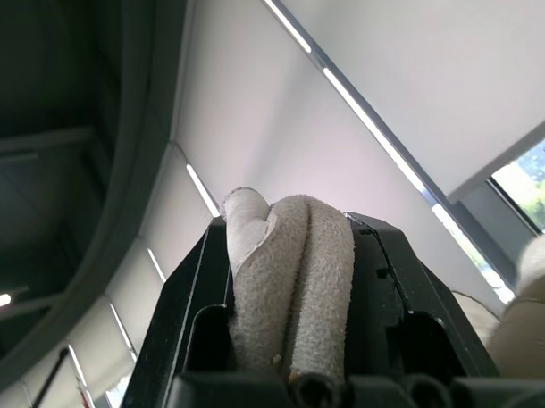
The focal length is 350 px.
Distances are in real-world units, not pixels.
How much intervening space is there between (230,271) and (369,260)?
0.028m

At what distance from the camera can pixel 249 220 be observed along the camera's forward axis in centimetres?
7.0

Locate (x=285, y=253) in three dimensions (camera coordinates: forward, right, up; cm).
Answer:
(6.3, 0.2, -0.9)

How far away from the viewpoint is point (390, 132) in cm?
104.0

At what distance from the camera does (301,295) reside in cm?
6.2

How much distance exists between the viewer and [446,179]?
929 mm

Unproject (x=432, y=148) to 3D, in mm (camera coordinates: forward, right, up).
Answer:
(928, 426, 148)

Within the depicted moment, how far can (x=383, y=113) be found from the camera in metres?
1.010

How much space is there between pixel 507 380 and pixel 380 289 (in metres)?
0.023

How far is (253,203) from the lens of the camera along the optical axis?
76 mm

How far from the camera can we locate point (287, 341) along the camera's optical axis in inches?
2.32

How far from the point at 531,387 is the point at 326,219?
0.134 feet

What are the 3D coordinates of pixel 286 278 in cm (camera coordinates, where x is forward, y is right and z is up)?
(6.1, 0.2, -1.3)

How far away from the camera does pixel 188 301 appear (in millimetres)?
61

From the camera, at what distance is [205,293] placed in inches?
2.38

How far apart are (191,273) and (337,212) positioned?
0.032 metres

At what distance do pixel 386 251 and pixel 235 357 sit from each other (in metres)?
0.035

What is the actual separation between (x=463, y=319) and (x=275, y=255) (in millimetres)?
34
